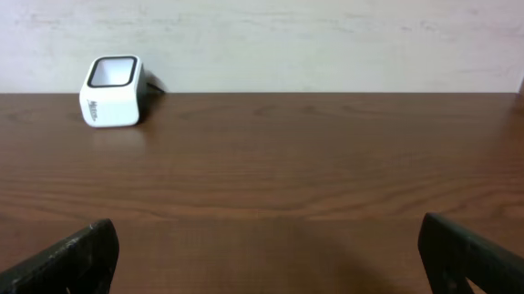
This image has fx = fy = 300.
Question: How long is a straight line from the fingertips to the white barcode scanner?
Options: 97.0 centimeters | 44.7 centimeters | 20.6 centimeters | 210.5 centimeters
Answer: 44.7 centimeters

